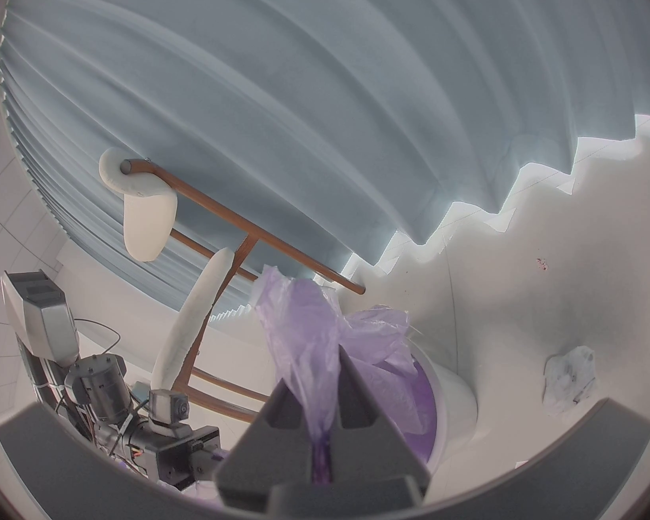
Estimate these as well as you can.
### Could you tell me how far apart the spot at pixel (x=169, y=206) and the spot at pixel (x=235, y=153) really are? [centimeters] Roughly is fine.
The Euclidean distance from the spot at pixel (x=169, y=206) to the spot at pixel (x=235, y=153) measures 25 centimeters.

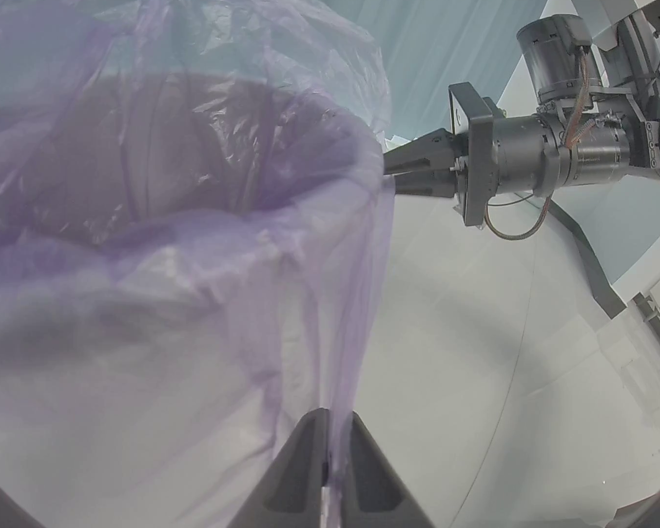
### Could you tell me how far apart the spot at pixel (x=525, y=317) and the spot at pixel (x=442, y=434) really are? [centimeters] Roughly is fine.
The Euclidean distance from the spot at pixel (x=525, y=317) to the spot at pixel (x=442, y=434) measures 39 centimeters.

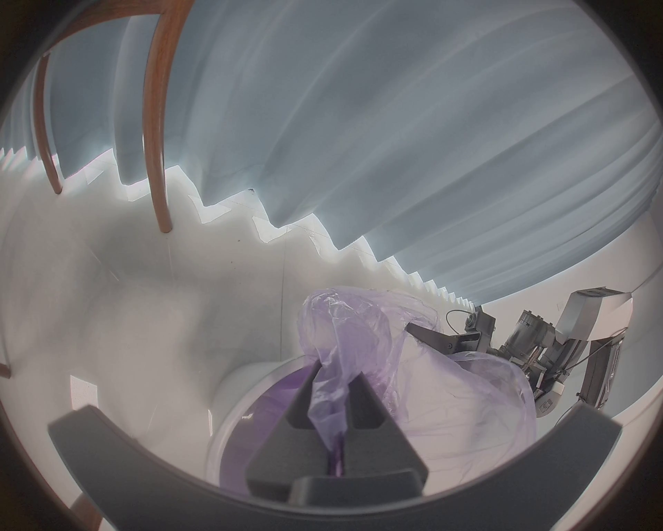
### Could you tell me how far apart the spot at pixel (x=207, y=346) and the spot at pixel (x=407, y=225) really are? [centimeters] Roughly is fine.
The Euclidean distance from the spot at pixel (x=207, y=346) to the spot at pixel (x=407, y=225) measures 64 centimeters.

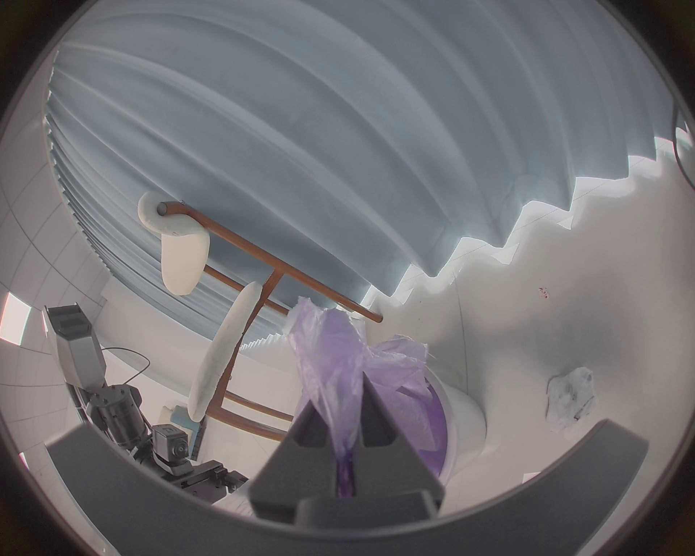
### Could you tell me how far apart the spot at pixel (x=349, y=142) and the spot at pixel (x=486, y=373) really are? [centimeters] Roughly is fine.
The Euclidean distance from the spot at pixel (x=349, y=142) to the spot at pixel (x=486, y=373) measures 57 centimeters.

